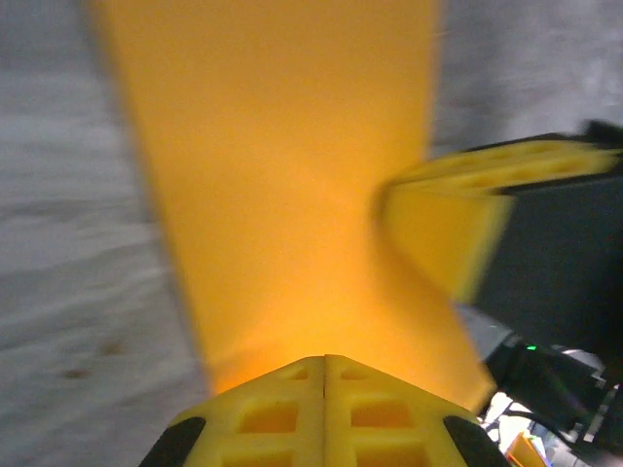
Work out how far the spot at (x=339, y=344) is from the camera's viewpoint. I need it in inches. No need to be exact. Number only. 6
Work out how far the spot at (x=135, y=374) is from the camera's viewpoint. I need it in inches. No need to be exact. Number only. 3
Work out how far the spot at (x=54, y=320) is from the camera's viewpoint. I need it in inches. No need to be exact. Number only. 3
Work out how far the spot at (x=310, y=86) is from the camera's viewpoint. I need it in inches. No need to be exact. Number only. 4
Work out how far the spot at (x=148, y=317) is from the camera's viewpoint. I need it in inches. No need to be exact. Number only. 3
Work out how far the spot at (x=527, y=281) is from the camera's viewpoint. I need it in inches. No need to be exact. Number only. 4
